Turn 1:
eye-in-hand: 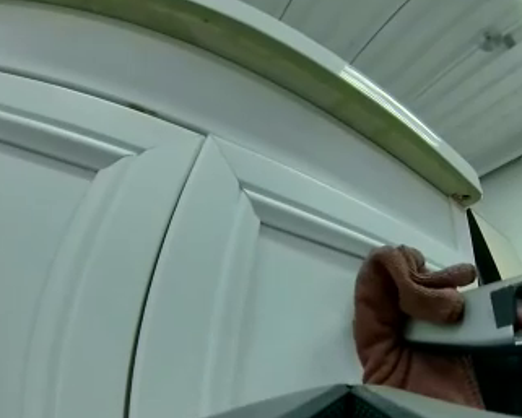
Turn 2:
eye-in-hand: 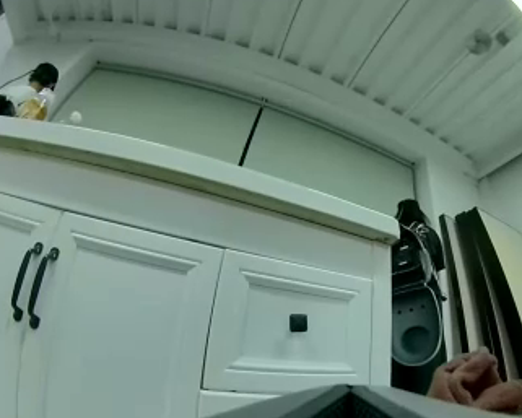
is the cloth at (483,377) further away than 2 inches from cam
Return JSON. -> {"answer": true}
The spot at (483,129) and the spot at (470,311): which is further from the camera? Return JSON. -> {"answer": "spot at (483,129)"}
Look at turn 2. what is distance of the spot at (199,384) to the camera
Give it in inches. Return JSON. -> {"answer_in": 12.4}
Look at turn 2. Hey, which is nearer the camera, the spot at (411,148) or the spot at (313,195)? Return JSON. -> {"answer": "spot at (313,195)"}
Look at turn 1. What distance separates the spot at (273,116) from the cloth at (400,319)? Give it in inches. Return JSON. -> {"answer_in": 7.3}
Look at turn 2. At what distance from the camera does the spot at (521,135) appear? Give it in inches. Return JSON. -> {"answer_in": 66.5}
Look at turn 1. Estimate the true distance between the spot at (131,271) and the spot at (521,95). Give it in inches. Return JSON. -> {"answer_in": 115.6}
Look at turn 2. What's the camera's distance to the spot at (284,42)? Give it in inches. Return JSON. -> {"answer_in": 84.4}
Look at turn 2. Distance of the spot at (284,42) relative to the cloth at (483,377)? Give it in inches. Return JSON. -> {"answer_in": 103.2}
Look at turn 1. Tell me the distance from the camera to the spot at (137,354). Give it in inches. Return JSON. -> {"answer_in": 4.2}
